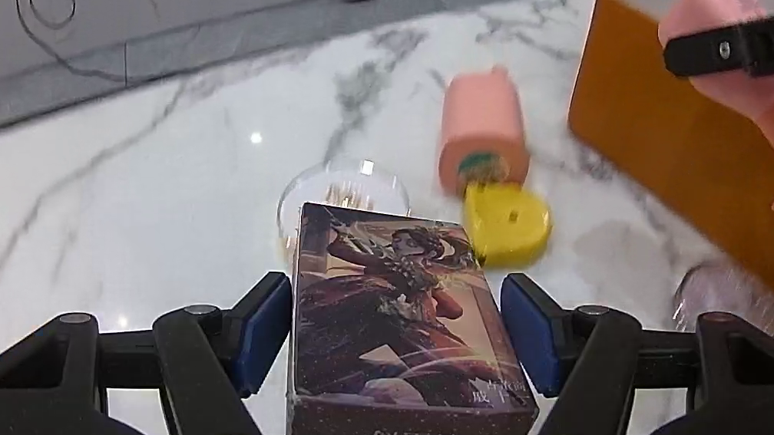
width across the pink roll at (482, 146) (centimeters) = 5.1
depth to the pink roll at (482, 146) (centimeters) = 34.0
